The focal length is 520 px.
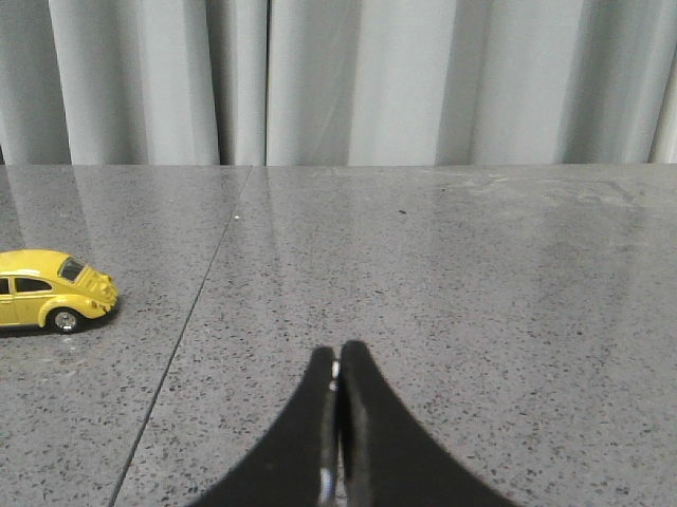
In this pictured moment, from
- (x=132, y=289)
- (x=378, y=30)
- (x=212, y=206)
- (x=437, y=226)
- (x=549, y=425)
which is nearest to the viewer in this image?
(x=549, y=425)

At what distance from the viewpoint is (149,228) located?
1.536ft

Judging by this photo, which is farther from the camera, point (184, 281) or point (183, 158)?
point (183, 158)

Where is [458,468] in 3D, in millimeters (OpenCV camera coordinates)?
(16, 30, 68)

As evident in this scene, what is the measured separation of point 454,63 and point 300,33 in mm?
194

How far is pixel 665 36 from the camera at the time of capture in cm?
64.8

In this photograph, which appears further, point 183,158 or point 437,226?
point 183,158

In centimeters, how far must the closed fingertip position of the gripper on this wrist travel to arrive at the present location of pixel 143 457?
14.7

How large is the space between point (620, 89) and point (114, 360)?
0.690m

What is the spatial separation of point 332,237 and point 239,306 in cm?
13.9

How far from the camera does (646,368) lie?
28.5 cm

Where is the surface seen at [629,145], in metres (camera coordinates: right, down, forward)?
(0.399, -0.130, 0.712)

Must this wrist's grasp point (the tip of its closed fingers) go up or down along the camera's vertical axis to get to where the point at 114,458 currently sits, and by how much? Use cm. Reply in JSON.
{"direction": "down", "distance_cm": 6.0}

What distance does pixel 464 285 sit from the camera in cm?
37.4

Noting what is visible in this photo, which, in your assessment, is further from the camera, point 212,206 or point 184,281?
point 212,206

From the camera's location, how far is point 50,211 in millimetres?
506

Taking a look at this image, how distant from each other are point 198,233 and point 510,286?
0.863ft

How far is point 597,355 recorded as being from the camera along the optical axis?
296mm

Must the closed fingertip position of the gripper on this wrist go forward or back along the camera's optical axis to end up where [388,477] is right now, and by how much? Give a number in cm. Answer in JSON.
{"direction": "back", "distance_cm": 5.1}

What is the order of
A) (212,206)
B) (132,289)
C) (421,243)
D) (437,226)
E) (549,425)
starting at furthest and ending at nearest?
(212,206)
(437,226)
(421,243)
(132,289)
(549,425)

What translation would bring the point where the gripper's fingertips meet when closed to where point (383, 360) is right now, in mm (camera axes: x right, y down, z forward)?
(24, 34, 171)

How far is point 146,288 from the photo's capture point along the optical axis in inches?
14.23

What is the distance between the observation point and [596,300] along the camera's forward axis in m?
0.356

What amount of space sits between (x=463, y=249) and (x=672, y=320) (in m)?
0.153

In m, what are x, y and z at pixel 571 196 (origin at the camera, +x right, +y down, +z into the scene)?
(0.261, -0.049, 0.579)

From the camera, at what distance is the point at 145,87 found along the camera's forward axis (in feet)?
2.137

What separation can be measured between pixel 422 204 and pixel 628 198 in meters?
0.234
